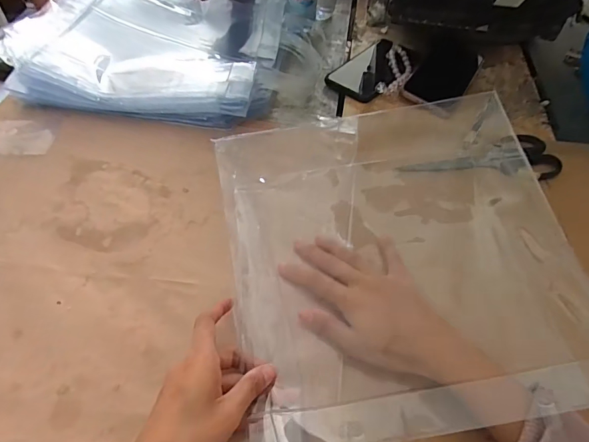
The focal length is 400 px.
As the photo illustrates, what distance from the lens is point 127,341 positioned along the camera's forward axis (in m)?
0.34

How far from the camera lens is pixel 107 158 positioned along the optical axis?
0.47m

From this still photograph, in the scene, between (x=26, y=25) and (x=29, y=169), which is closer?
(x=29, y=169)

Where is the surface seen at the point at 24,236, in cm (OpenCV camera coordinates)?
(-27.2, 1.5, 40.2)

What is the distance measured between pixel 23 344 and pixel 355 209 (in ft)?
1.09

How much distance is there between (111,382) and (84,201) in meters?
0.20

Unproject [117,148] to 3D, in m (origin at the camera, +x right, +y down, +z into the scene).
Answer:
(-0.212, -0.087, 0.479)

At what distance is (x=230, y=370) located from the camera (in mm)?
311

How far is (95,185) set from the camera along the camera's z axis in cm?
43.9

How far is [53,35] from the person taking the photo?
1.706ft

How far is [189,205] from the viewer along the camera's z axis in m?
0.43

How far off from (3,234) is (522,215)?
49.4cm

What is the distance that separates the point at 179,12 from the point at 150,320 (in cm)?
52.7

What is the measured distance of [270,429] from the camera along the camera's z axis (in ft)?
0.95

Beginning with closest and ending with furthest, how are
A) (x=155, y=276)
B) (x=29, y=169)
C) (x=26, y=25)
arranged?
1. (x=155, y=276)
2. (x=29, y=169)
3. (x=26, y=25)

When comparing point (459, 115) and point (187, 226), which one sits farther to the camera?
point (459, 115)

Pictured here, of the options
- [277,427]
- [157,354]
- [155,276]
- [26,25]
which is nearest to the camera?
[277,427]

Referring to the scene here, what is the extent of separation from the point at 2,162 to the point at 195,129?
221mm

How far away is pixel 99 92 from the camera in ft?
1.62

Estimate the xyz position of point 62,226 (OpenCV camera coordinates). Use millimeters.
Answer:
(-237, 5, 408)

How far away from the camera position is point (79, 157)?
0.47 metres

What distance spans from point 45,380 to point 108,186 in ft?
0.67

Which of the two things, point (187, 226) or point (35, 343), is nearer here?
point (35, 343)
